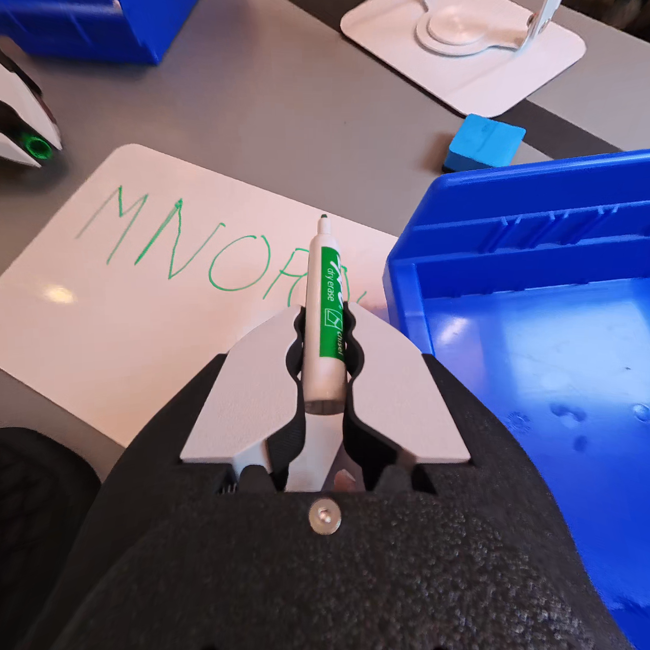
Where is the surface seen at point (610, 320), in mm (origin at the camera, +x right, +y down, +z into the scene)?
(200, -3, 191)

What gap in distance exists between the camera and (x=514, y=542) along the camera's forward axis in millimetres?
49

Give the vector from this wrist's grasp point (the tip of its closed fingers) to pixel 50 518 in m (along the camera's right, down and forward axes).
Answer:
(-0.160, 0.121, 0.015)

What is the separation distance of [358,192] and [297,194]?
55 millimetres

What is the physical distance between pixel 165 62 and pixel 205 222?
0.806 ft

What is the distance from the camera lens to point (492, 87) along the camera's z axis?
0.27 m

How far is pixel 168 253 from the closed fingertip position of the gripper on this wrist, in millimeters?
170

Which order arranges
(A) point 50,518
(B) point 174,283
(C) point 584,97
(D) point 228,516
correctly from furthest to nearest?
(C) point 584,97 > (B) point 174,283 > (A) point 50,518 > (D) point 228,516

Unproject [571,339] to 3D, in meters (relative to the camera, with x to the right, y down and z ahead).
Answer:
(0.171, 0.010, 0.189)

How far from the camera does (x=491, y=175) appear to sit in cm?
11.6

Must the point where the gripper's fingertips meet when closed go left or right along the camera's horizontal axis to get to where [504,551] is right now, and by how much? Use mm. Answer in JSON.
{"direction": "right", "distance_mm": 30}

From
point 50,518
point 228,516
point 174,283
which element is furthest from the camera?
point 174,283

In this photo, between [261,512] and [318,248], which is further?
[318,248]

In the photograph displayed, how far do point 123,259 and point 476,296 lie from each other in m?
0.29

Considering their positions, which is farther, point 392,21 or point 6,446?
point 392,21

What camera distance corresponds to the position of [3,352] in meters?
0.21

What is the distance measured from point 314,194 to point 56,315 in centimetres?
23.7

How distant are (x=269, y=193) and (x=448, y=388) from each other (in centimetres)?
23.4

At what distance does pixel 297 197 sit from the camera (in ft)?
0.80

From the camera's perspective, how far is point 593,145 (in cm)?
24.3

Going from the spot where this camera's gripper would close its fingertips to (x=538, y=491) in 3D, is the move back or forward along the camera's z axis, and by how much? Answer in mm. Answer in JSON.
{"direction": "back", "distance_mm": 87}

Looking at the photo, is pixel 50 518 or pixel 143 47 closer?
pixel 50 518

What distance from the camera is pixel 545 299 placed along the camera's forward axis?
19.9 centimetres

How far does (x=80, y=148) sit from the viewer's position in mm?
283

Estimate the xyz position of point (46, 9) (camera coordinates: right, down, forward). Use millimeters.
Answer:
(-281, -319, 275)

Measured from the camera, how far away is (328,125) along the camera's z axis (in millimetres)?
272

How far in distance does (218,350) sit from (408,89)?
1.048 feet
